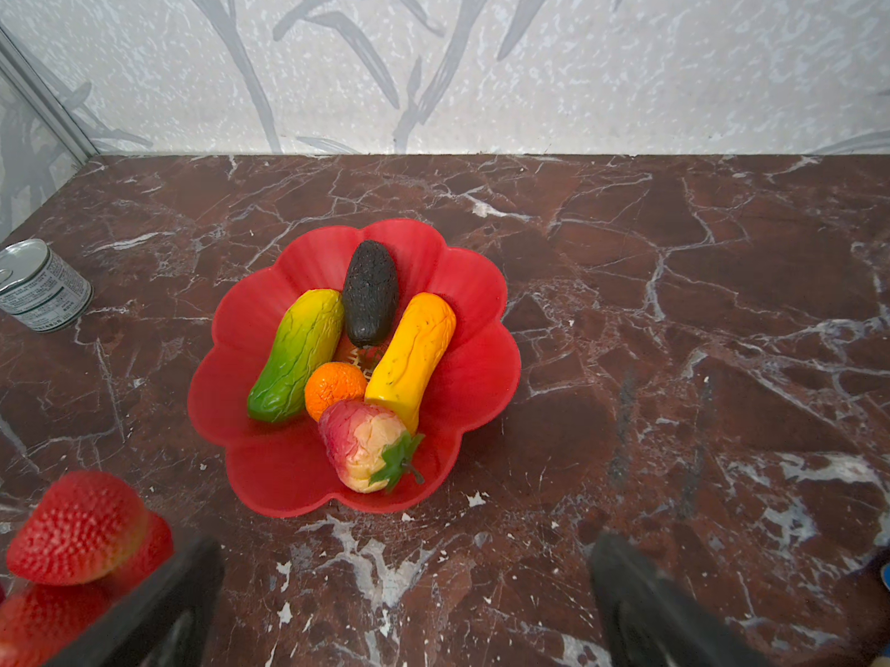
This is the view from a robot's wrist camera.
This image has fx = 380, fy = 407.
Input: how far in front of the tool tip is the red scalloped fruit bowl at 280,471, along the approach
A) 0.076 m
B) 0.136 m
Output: B
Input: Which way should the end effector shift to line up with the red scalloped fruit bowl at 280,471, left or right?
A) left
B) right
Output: A
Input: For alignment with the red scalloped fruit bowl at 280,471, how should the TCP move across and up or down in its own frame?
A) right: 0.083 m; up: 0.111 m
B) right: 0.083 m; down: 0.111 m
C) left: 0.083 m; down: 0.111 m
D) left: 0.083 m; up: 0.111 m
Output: C
